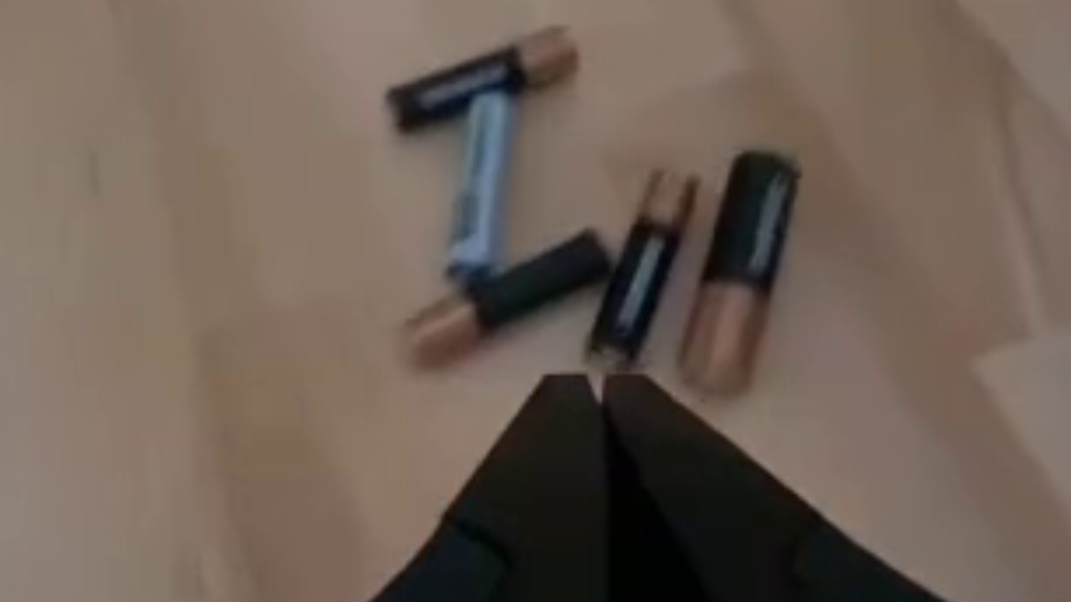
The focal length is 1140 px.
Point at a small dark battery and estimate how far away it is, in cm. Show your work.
Pixel: (526, 64)
Opposite edges: (393, 117), (576, 45)
Size in pixels = sqrt((576 - 393)^2 + (117 - 45)^2) = 197 px
Physical size: about 4.4 cm
Depth = focal length * physical size / size in pixels = 1140 * 4.4 / 197 = 25.5 cm
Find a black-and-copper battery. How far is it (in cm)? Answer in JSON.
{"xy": [722, 348], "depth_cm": 20.6}
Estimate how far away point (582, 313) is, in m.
0.224
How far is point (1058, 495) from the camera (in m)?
0.199
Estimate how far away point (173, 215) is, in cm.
24.5
